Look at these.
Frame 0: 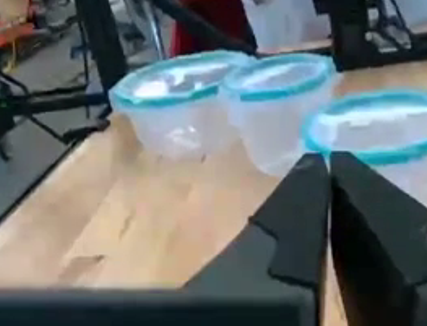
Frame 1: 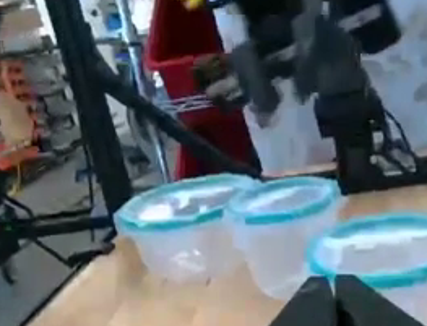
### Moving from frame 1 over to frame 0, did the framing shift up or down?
down

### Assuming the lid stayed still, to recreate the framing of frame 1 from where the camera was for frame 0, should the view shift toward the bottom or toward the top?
toward the top

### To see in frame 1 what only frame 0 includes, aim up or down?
down

